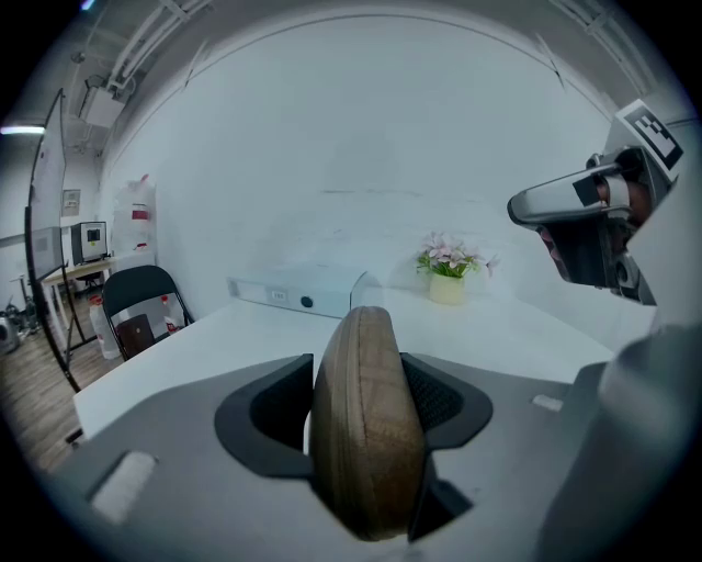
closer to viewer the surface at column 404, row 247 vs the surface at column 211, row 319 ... the surface at column 211, row 319
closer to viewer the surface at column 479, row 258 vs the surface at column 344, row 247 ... the surface at column 479, row 258
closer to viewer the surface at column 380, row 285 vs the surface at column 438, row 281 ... the surface at column 438, row 281
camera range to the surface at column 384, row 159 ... 45.2 centimetres
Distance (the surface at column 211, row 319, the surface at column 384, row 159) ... 63.0 centimetres
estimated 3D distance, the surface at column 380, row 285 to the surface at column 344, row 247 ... 17.1 centimetres
